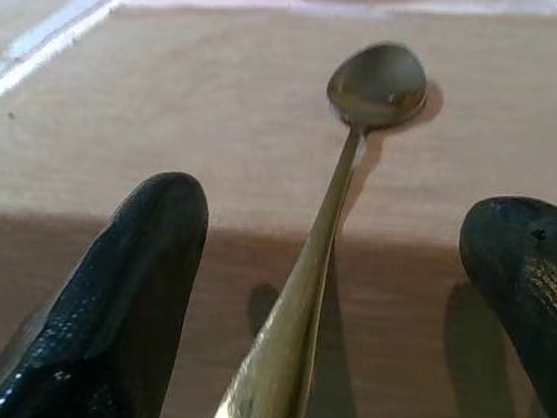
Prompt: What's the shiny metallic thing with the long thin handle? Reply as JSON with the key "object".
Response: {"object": "spoon"}

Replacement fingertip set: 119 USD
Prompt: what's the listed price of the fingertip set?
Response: The fingertip set is listed at 119 USD.

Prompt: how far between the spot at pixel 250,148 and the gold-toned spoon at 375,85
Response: 6 cm

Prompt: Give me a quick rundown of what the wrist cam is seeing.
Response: A metal spoon lies on a light wooden surface, with its bowl toward the top of the view and its handle running down toward the bottom edge. Two dark gripper fingers sit on either side of it, and shadows fall across the lower part of the wood.

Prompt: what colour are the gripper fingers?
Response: The gripper fingers are black.

